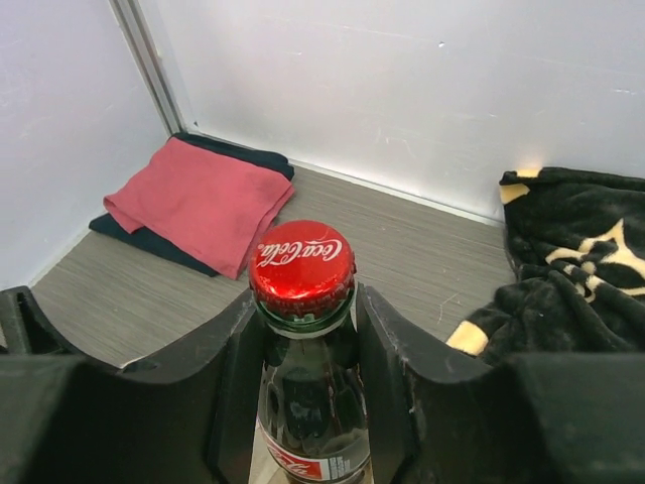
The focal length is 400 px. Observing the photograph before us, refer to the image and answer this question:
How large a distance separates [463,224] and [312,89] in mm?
301

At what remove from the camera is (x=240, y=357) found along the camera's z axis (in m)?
0.100

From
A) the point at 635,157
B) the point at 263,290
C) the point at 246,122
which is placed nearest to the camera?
the point at 263,290

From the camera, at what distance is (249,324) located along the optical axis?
110 mm

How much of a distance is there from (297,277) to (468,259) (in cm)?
48.9

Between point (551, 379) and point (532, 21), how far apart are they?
0.490m

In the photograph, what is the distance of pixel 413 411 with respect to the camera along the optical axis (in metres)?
0.062

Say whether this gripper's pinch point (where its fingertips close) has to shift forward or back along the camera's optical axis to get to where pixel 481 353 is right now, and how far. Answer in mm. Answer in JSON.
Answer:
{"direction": "forward", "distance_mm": 302}

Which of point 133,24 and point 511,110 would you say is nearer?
point 511,110

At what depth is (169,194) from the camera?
60.8 centimetres

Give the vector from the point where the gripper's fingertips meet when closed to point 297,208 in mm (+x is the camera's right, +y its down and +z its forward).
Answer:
(-29, -79, 483)

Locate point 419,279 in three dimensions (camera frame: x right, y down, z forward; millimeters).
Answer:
(140, 45, 539)

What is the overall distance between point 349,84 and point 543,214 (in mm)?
313

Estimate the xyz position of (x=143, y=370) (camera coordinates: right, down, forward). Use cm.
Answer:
(-3.1, 2.2, 7.0)

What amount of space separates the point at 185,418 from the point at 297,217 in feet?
1.853

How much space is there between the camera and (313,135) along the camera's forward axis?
0.655m

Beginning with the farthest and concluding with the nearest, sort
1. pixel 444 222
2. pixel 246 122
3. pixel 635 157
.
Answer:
pixel 246 122
pixel 444 222
pixel 635 157

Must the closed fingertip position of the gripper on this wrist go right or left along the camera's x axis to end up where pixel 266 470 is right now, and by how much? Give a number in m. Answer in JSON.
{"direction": "left", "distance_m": 0.051}

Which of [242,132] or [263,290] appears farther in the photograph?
[242,132]

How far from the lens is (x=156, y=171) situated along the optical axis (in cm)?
63.2

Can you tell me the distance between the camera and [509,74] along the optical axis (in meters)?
0.452

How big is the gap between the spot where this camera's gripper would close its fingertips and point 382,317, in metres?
0.045

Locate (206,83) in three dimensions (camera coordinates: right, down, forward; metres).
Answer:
(-0.191, -0.281, 0.679)

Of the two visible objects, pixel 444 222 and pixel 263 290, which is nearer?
pixel 263 290

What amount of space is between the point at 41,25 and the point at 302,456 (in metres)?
0.639

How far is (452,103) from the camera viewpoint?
1.671ft

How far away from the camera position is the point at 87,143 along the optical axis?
2.106ft
